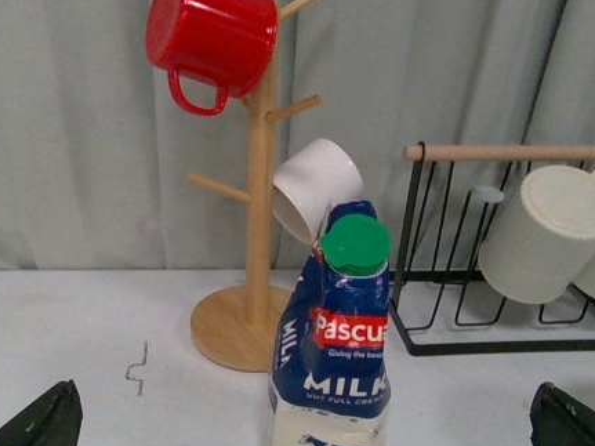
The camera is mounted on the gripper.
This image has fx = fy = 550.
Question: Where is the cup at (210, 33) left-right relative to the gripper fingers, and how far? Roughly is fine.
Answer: Maybe 3 cm to the left.

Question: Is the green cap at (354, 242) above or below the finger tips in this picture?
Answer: In the picture, the green cap at (354, 242) is above the finger tips.

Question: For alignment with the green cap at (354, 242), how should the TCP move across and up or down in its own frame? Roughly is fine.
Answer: Move 4 cm to the right and 5 cm down.

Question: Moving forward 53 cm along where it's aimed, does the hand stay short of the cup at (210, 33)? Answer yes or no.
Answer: No.

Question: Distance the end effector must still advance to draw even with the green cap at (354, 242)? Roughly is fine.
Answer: 16 cm or so.

